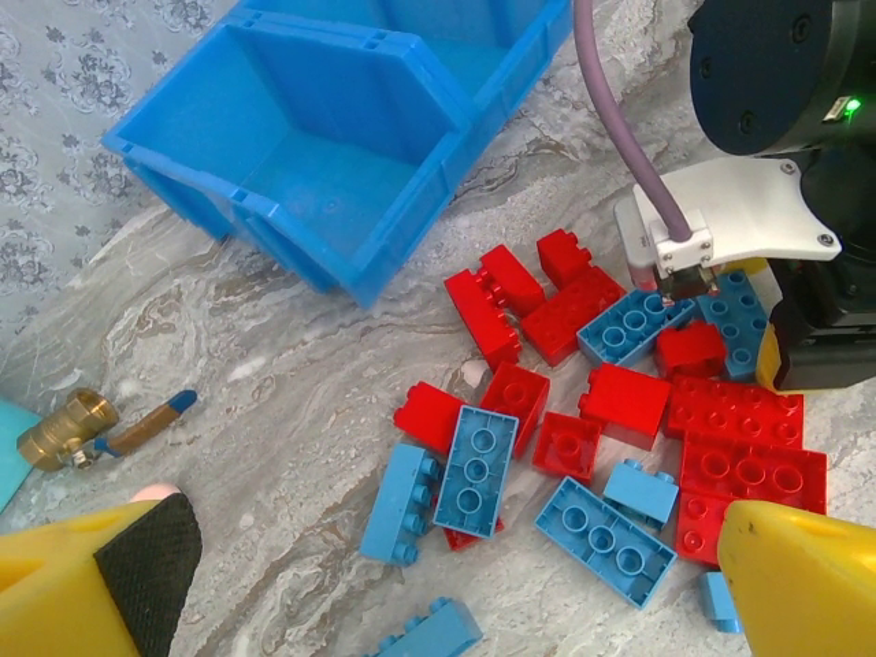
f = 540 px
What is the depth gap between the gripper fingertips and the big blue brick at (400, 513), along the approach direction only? approx. 152 mm
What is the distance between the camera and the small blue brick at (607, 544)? approx. 276 mm
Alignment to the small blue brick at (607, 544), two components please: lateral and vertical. right by 81 mm, then down by 147 mm
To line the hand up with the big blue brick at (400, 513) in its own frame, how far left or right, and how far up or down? left by 27 mm, then down by 146 mm
